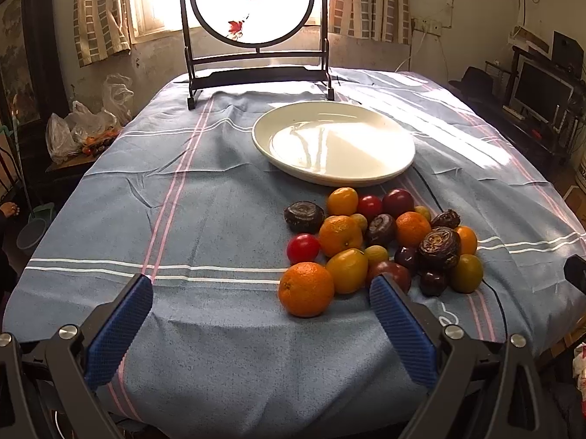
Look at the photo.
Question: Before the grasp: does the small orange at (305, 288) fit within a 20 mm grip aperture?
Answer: no

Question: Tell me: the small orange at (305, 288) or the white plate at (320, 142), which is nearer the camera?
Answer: the small orange

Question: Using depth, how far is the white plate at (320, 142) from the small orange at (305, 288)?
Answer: approx. 287 mm

